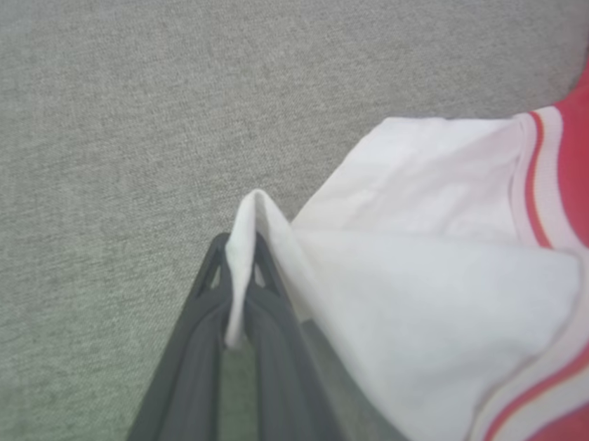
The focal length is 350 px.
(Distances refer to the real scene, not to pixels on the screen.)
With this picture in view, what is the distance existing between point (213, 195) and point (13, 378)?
8.5 cm

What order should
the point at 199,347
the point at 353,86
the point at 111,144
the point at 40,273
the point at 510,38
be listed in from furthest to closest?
1. the point at 510,38
2. the point at 353,86
3. the point at 111,144
4. the point at 40,273
5. the point at 199,347

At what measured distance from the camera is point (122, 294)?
10.6 cm

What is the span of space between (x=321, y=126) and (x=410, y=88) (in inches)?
1.76

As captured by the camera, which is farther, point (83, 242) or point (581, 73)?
point (581, 73)

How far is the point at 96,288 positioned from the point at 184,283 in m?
0.03

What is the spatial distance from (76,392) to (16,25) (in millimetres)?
188

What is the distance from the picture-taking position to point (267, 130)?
0.14 meters

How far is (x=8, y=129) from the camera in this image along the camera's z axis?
129 mm

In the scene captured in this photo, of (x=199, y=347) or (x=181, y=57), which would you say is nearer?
(x=199, y=347)

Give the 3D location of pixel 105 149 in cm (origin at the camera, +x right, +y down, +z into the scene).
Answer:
(-7.4, -2.8, 12.8)

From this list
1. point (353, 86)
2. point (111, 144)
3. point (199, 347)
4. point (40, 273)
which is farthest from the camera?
point (353, 86)

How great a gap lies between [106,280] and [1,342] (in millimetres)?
37

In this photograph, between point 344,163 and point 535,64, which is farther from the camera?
point 535,64

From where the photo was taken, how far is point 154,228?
0.12m

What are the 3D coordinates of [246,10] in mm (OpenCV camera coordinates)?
(-24, -108, 171)

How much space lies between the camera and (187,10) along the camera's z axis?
6.66 inches

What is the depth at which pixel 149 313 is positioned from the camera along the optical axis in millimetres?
105

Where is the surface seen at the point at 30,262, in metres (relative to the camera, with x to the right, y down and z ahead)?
(-0.090, 0.014, 0.107)

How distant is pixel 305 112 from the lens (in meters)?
0.14

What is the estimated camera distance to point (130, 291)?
10.7 centimetres

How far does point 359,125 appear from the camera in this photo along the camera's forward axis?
0.14 metres

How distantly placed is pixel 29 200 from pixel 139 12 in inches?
4.52
